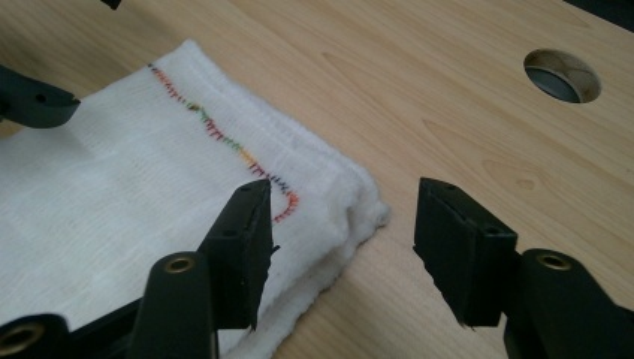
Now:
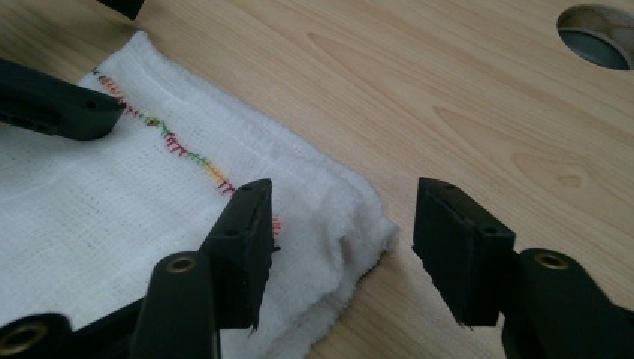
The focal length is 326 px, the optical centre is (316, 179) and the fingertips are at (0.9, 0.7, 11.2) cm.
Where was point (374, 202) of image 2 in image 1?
[372, 188]
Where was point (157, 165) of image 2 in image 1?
[200, 145]
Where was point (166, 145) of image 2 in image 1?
[206, 130]
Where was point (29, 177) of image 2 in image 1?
[100, 146]
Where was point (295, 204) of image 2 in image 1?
[309, 185]
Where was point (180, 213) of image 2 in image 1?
[218, 185]
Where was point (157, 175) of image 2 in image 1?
[200, 154]
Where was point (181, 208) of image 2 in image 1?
[220, 181]
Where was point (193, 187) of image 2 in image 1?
[229, 166]
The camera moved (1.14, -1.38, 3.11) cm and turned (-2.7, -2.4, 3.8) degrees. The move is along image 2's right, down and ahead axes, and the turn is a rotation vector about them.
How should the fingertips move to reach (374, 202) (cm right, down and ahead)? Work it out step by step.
In image 1: (372, 188)
Lens distortion: small
Corrected for the turn = (372, 188) rotated by (2.7, 2.4, -3.8) degrees = (386, 168)
Parallax in y = 168 - 202 = -34 px
Pixels from centre = 168 - 179 = -11 px
Depth = (focal length * move down - pixels from centre * move ahead) / parallax = (326 * (-1.38) - (-11) * 3.11) / (-34) = (-449.88 - (-34.21)) / (-34) = -415.67 / (-34) = 12.2 cm
Right of the camera = (x - centre x) * depth / focal length = (374 - 316) * 12.2 / 326 = 2.2 cm
Down from the camera = (y - centre y) * depth / focal length = (202 - 179) * 12.2 / 326 = 0.9 cm
From the fingertips = (right, down, depth) - fingertips = (2.2, 0.9, 12.2) - (0.9, 0.7, 11.2) = (1.3, 0.2, 1.0) cm
Would the fingertips close on that exact spot? maybe
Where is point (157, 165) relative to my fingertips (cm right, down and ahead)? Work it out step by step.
In image 1: (200, 145)
Lens distortion: small
Corrected for the turn = (200, 145) rotated by (2.7, 2.4, -3.8) degrees = (212, 137)
Parallax in x = 212 - 157 = 55 px
Pixels from centre = 212 - 316 = -104 px
Depth = (focal length * move right - pixels from centre * move ahead) / parallax = (326 * 1.14 - (-104) * 3.11) / 55 = (371.64 - (-323.44)) / 55 = 695.08 / 55 = 12.6 cm
Right of the camera = (x - centre x) * depth / focal length = (157 - 316) * 12.6 / 326 = -6.1 cm
Down from the camera = (y - centre y) * depth / focal length = (165 - 179) * 12.6 / 326 = -0.5 cm
From the fingertips = (right, down, depth) - fingertips = (-6.1, -0.5, 12.6) - (0.9, 0.7, 11.2) = (-7.0, -1.2, 1.4) cm
Would the fingertips close on that exact spot? no
